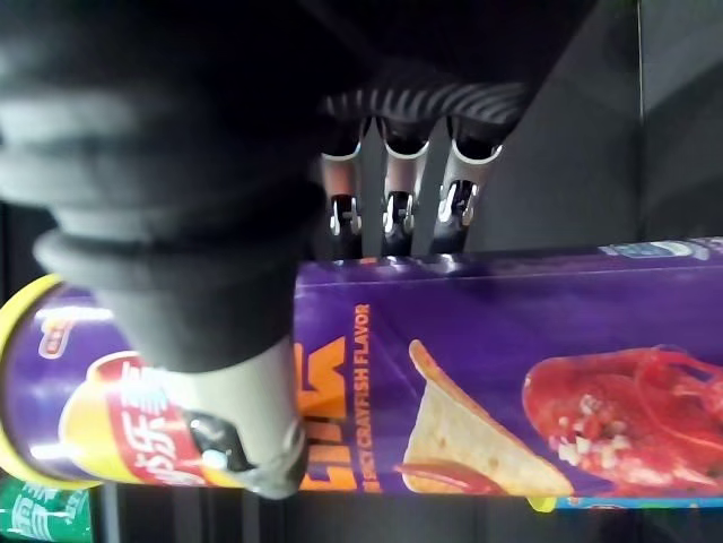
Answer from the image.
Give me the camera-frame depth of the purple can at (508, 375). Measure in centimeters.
about 8.6cm
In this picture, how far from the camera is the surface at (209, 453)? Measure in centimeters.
about 7.2cm
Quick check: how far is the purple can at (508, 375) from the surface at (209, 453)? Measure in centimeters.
about 7.2cm
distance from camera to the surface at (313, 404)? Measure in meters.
about 0.091m
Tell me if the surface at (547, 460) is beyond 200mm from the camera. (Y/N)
N
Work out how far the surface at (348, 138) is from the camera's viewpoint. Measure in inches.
about 4.8in
